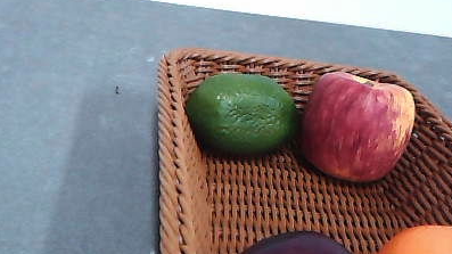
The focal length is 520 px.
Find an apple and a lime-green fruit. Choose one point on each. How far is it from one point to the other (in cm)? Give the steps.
Apple: at (358, 120), depth ≈ 32.9 cm
Lime-green fruit: at (241, 114), depth ≈ 34.5 cm
Offset in the image plane ≈ 7.1 cm
Depth offset = 34.5 − 32.9 = 1.6 cm
Straight-line distance = √(offset in the image plane² + depth offset²) = √(7.1² + 1.6²) = 7.3 cm
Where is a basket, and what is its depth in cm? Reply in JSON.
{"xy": [221, 203], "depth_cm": 33.0}
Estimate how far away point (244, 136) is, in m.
0.348
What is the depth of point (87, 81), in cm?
47.9
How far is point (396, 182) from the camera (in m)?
0.359
